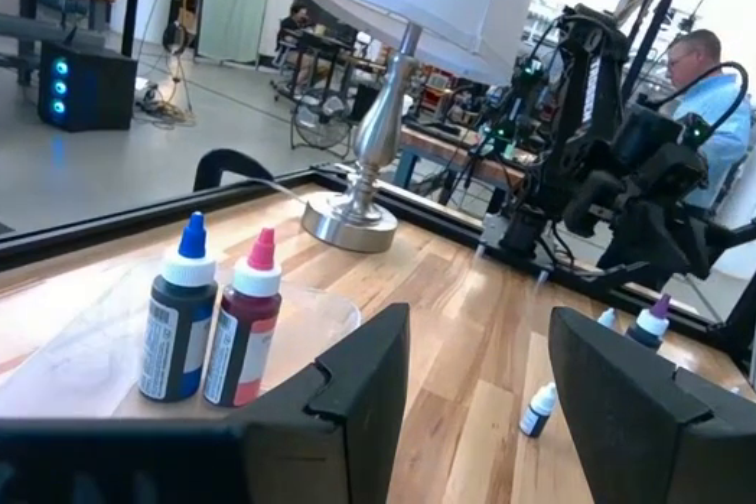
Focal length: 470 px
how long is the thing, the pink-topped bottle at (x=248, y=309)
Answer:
~0.115 metres
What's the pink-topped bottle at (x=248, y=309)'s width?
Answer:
~0.032 metres
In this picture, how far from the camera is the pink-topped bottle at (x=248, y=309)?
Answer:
~0.275 metres
